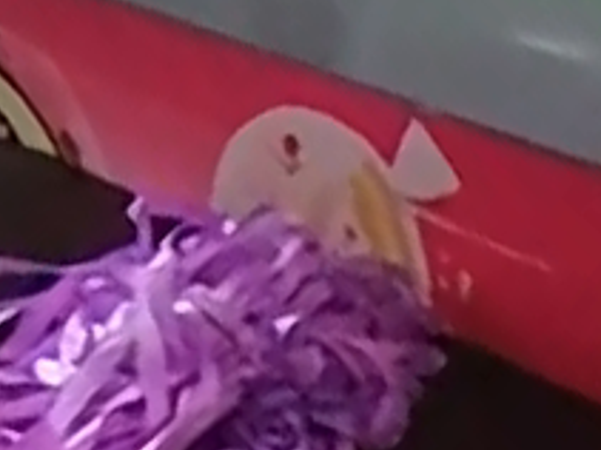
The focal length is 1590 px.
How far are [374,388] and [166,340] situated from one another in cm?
8.2

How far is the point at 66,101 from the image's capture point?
2.818ft

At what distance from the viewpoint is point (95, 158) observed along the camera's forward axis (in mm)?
861

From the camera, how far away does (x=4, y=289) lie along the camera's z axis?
0.72 m

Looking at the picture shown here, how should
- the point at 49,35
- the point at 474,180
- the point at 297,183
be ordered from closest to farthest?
1. the point at 474,180
2. the point at 297,183
3. the point at 49,35

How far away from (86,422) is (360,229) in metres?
0.19

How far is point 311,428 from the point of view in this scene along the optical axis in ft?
2.00

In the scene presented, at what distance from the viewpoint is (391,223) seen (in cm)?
68.9

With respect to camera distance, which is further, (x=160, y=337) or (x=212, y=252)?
(x=212, y=252)

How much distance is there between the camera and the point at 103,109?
0.84 metres

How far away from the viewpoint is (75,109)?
33.74 inches

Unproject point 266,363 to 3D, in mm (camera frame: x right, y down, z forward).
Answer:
(-13, 52, 605)

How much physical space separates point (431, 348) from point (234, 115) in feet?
0.55

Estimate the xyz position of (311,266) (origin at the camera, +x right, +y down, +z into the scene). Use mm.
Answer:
(4, 17, 651)

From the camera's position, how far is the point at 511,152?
0.66 meters

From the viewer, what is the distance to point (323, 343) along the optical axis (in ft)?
1.98

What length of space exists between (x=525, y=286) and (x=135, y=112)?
241 mm

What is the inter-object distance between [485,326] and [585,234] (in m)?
0.06

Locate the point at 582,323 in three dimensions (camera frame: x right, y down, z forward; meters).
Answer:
(0.120, 0.042, 0.697)

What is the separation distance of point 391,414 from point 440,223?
9.8cm

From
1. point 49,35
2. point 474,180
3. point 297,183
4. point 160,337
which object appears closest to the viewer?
point 160,337

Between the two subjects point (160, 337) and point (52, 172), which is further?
point (52, 172)
